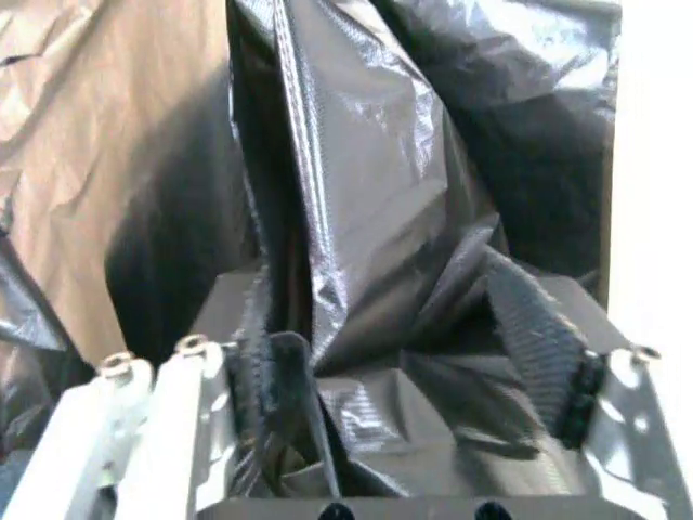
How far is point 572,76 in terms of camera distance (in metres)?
0.144

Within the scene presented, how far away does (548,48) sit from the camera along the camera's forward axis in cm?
14.5

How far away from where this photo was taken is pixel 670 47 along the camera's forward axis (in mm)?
181

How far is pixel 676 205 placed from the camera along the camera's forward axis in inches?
7.72

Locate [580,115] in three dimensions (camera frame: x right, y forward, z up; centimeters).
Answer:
(10.1, 14.6, 4.7)

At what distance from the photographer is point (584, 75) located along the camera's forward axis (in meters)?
0.143

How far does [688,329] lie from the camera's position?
208 millimetres

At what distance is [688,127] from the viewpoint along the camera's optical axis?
0.187 m

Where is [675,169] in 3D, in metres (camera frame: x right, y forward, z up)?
(0.186, 0.193, 0.039)

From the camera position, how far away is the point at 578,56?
0.467 feet

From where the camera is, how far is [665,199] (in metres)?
0.197

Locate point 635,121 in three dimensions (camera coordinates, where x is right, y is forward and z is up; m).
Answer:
(0.164, 0.194, 0.060)
